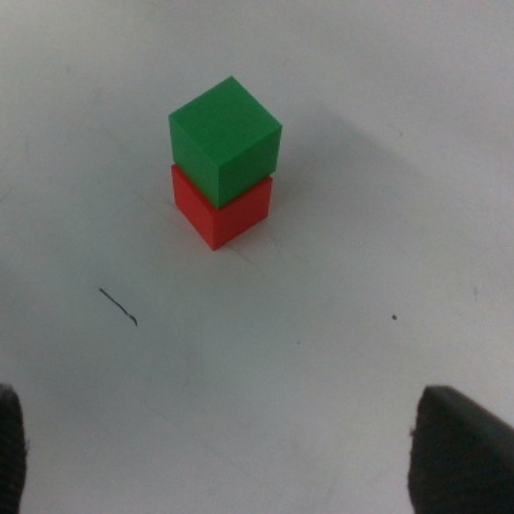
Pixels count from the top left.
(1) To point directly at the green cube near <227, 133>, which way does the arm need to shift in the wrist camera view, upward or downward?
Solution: up
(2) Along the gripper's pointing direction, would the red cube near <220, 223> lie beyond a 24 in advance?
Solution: no
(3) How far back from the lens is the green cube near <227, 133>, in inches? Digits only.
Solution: 15
